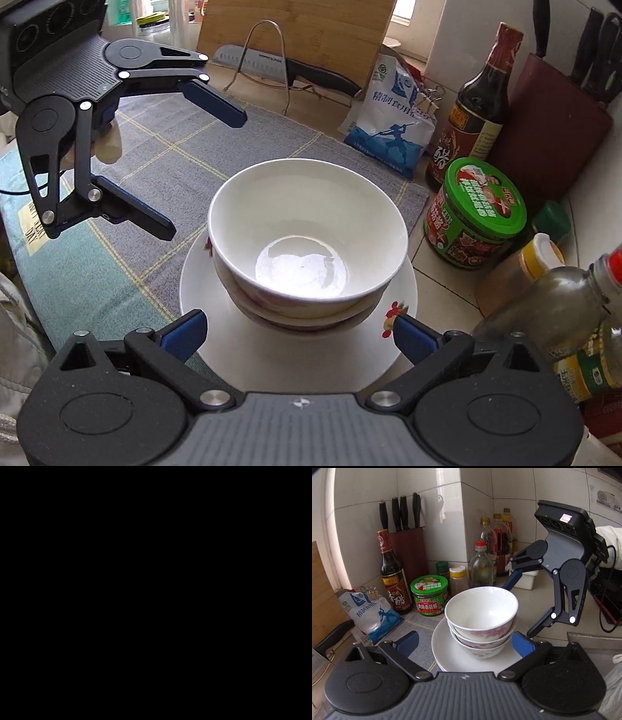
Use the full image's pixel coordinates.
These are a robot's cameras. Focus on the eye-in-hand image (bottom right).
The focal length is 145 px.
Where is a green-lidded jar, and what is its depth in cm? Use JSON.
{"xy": [429, 596], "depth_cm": 34.8}
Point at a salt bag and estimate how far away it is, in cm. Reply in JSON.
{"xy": [369, 615], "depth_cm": 29.7}
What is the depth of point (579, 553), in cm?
13.8
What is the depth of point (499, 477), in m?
0.553
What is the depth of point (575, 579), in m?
0.136
